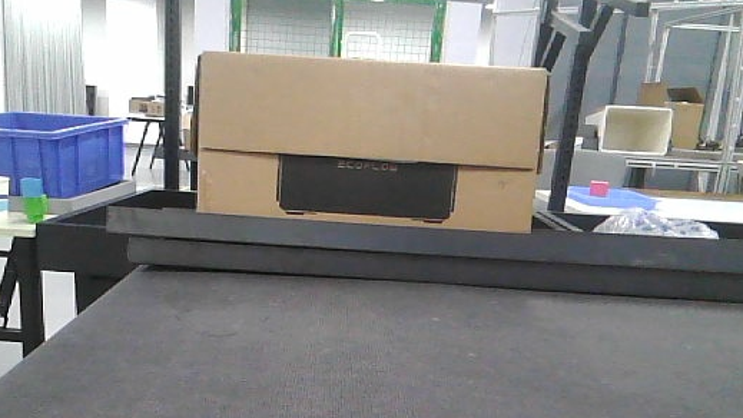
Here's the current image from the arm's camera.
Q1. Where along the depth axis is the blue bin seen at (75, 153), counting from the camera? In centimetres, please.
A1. 162.3cm

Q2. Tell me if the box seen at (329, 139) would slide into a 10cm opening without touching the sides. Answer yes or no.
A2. no

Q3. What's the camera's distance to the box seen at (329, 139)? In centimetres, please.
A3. 95.1cm

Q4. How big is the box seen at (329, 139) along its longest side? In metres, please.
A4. 0.464m

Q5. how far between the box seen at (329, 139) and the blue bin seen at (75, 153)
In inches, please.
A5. 34.6in

